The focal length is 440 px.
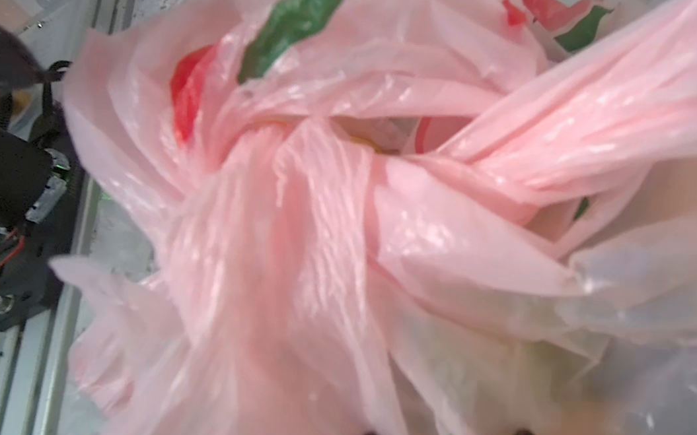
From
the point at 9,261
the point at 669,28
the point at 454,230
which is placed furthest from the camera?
the point at 9,261

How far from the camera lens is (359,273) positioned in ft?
0.302

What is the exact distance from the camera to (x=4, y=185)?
0.384 metres

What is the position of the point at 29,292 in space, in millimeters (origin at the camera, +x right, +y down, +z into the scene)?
(-216, 48, 373)

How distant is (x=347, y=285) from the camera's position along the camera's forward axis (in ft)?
0.307

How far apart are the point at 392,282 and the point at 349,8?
0.199 ft

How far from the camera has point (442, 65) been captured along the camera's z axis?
0.095m

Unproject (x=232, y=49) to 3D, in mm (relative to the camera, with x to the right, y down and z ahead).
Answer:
(-27, -39, 117)

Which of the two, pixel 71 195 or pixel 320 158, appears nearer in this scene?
pixel 320 158

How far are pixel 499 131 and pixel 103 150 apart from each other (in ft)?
0.331

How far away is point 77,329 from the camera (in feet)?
1.120

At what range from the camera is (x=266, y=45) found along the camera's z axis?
0.111 metres

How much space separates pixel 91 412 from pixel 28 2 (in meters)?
0.533

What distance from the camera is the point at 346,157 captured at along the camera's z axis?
0.096 meters

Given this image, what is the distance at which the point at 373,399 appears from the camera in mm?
92

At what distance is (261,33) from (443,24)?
0.044 m

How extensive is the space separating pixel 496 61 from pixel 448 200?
0.032 m

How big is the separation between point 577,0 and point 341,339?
0.760 ft

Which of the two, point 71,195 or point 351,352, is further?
point 71,195

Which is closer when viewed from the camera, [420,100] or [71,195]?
[420,100]

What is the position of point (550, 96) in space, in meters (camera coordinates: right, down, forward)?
(0.038, -0.021, 0.077)

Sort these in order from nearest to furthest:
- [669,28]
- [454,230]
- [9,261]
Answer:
[669,28], [454,230], [9,261]

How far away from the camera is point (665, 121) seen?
0.204 feet
